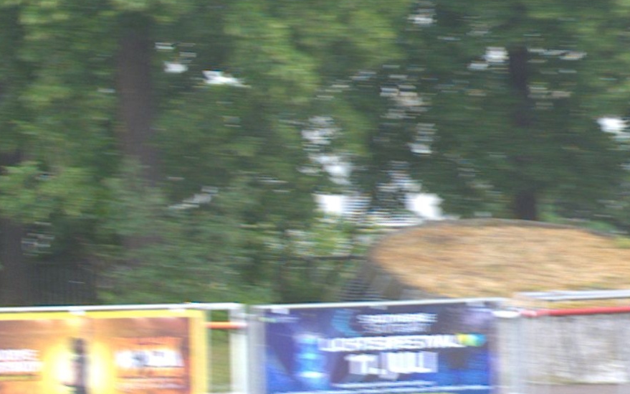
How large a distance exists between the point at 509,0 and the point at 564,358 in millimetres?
8205

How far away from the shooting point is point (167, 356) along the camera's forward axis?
18.4 metres

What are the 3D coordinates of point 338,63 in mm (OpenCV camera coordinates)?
(267, -1477, 27449)

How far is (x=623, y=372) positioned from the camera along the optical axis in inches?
909

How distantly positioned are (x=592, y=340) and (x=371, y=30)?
15.0ft

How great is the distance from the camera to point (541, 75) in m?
32.2

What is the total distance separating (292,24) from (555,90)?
8188 millimetres

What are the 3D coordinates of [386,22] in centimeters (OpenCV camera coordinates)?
(76, -183, 2599)

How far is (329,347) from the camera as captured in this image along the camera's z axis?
60.5 ft

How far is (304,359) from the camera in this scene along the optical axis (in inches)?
721

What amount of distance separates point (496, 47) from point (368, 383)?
40.4 ft

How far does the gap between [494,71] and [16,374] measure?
13.3 meters

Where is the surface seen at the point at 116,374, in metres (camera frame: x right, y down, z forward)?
(-1.48, 1.31, 18.38)

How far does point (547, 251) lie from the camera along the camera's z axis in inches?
997

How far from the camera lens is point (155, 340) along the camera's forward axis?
18354 mm

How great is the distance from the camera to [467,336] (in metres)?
18.6

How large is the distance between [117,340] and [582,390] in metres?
5.17

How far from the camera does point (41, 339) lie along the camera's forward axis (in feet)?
60.3
